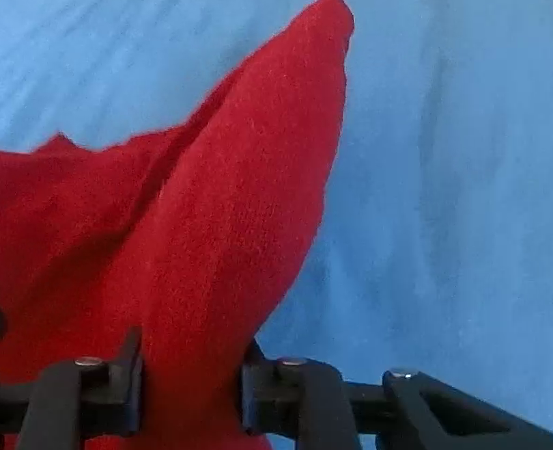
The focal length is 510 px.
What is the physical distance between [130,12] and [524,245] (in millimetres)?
403

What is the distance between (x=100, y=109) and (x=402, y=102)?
21.8 centimetres

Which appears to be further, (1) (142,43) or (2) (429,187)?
(1) (142,43)

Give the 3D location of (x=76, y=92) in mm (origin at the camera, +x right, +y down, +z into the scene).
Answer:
(-160, -109, 381)

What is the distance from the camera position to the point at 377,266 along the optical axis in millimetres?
212

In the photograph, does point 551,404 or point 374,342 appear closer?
point 551,404

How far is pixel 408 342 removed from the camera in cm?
18.8

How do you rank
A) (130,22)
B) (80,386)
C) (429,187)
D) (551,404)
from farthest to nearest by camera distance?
(130,22) → (429,187) → (551,404) → (80,386)

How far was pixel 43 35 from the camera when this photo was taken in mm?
480

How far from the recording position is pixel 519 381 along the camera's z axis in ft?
0.538

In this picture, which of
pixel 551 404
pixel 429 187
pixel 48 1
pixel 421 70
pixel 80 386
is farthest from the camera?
pixel 48 1

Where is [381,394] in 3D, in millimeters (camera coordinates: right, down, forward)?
(21, 32, 92)

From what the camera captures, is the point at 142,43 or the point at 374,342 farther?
the point at 142,43

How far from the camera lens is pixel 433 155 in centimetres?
23.7

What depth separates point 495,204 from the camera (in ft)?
0.690

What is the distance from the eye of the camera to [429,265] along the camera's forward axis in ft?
0.673

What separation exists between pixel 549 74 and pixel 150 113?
0.251 m

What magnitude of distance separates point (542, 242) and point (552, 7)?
0.174 meters

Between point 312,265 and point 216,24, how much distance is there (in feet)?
0.778

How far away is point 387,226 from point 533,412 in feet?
0.337

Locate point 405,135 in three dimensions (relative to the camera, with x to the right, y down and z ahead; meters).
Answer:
(0.066, -0.044, 0.250)

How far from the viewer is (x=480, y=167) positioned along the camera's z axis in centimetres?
22.4

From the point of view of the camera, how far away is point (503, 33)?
0.269m
